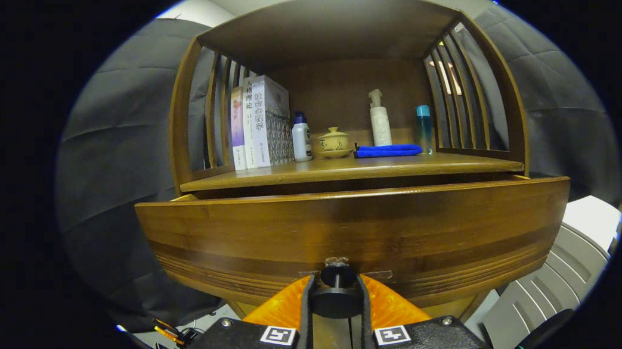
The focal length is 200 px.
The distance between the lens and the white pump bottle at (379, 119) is 0.439 meters.
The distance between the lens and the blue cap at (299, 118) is 0.455 meters.
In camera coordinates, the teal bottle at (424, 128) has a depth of 0.409 meters.
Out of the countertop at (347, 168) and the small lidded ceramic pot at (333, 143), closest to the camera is the countertop.
